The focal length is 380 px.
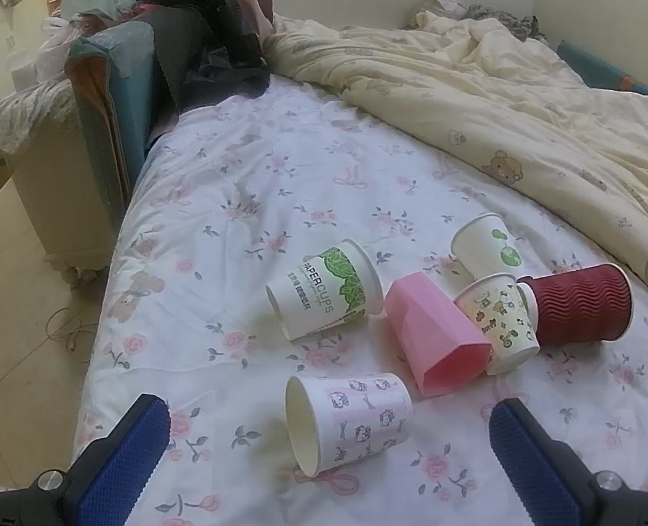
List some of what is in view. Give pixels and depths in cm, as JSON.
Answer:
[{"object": "white paper cup", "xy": [485, 247], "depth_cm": 36.6}, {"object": "pink-and-white kitty cup", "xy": [348, 422], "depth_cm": 21.0}, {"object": "pink plastic cup", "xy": [433, 337], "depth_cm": 27.2}, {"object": "dark red ribbed cup", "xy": [581, 302], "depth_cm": 30.0}, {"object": "cartoon-print cup", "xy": [500, 321], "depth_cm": 28.5}, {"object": "rumpled yellow bear-print quilt", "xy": [541, 100], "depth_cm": 76.6}]

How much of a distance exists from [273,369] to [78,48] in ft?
1.45

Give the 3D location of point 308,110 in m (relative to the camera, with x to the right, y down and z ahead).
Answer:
(-0.031, -0.292, 0.683)

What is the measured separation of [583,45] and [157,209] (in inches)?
66.28

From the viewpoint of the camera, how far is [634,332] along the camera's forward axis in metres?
0.34

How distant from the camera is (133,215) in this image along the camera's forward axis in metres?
0.42

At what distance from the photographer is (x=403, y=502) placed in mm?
222

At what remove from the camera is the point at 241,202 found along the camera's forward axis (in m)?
0.46

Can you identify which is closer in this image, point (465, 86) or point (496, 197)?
point (496, 197)

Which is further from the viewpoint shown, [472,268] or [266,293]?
[472,268]

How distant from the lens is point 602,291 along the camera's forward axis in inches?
11.77

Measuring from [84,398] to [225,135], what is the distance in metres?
0.45

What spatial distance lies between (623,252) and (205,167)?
23.50 inches

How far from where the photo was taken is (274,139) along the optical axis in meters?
0.58

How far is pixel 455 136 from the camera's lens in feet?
1.88

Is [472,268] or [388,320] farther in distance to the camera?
[472,268]

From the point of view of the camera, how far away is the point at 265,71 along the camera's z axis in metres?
0.89

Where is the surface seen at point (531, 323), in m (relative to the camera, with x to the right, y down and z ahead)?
(0.189, 0.053, 0.305)
